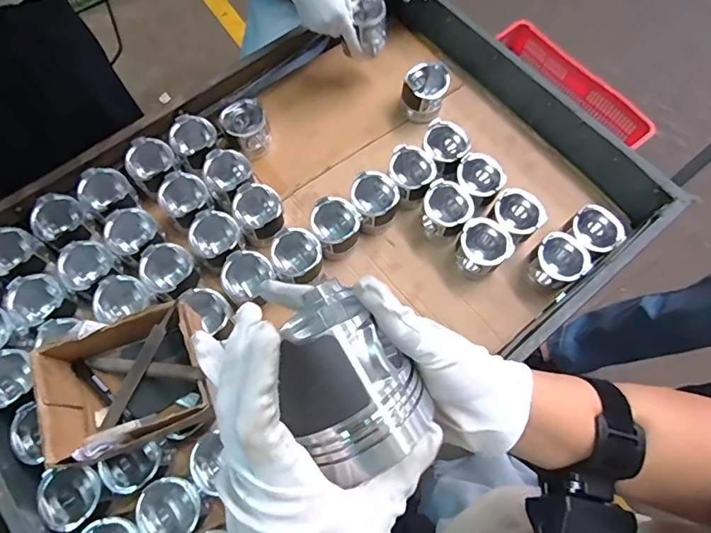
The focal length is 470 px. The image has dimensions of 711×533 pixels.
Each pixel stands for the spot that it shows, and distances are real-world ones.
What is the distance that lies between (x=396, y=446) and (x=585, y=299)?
1.942 feet

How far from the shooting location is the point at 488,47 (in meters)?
0.954

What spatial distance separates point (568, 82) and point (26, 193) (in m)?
1.800

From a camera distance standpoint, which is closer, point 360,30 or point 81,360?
point 81,360

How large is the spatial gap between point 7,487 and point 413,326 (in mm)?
676

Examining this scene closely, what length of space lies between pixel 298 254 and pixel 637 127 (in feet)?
4.840

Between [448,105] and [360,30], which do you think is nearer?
[360,30]

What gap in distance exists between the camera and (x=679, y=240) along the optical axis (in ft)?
6.307

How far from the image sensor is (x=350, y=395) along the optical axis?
0.238 metres

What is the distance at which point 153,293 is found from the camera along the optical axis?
75.6 centimetres

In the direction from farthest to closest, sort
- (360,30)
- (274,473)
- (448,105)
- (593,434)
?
(448,105)
(360,30)
(593,434)
(274,473)

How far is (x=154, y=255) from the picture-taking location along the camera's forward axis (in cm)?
76.9

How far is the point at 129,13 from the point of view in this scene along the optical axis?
1.834 meters

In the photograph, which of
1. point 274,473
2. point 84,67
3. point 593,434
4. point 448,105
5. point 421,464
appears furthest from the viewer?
point 448,105

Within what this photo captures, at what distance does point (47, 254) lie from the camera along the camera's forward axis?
80.7 centimetres

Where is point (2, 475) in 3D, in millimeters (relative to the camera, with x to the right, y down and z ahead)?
(-473, 279, 635)

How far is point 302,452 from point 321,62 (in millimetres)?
1009

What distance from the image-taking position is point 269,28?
1114 millimetres

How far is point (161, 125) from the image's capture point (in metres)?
0.847

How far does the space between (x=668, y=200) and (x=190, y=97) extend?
88.0cm

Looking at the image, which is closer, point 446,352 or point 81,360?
point 446,352

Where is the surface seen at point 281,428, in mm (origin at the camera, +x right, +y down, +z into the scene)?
(-32, 71, 207)

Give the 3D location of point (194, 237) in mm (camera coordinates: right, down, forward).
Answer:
(-266, -49, 784)
